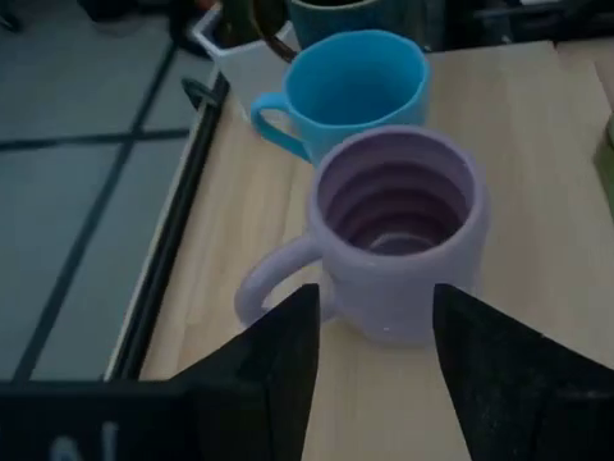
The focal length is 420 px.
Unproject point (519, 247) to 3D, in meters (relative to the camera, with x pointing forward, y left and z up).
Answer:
(0.266, -0.143, -0.012)

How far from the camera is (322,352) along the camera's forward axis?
10.25 inches

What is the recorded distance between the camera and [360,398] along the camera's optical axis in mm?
240

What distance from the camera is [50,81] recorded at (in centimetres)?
266.2

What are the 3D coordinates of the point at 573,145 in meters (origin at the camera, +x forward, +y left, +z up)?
(0.297, -0.203, 0.065)

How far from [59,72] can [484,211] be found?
314.0 cm

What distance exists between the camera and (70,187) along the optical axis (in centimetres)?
204.6

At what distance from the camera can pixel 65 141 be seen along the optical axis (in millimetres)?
2278

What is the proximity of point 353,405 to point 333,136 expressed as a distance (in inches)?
6.14

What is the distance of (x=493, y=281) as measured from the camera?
25.8cm

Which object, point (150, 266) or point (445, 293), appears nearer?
point (445, 293)

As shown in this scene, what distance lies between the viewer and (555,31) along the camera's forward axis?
557 mm

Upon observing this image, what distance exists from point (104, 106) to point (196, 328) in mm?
2295

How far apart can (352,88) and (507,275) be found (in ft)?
0.549

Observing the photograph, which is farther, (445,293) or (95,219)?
(95,219)

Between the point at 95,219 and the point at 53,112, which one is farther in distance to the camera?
the point at 53,112

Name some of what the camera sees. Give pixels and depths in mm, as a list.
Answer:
- lavender mug [397,231]: 243 mm
- blue mug [356,87]: 294 mm

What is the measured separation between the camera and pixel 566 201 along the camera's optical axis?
27.5 cm
